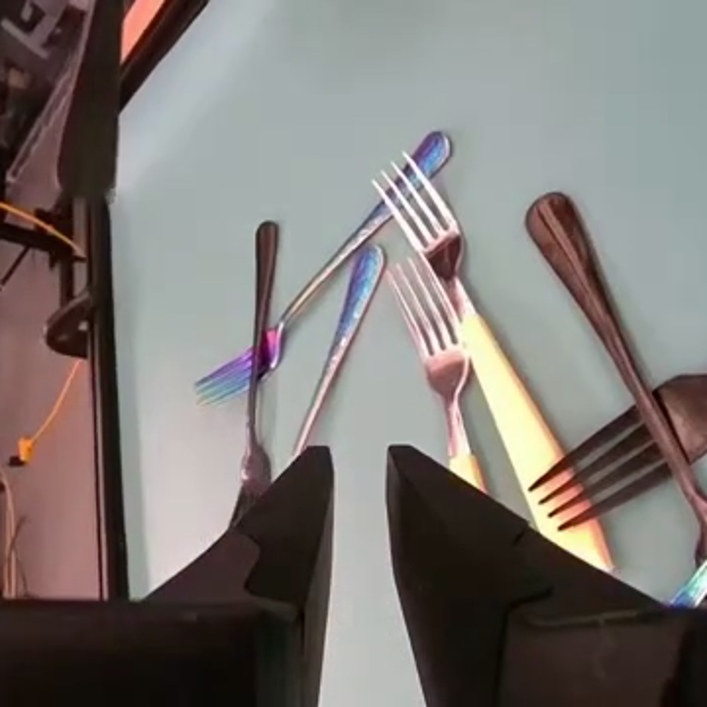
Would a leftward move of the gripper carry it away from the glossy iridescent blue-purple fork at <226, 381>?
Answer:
no
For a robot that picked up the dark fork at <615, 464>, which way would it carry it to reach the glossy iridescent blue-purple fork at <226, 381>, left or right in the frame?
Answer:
left
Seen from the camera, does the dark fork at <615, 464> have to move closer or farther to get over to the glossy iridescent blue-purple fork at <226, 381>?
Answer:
farther
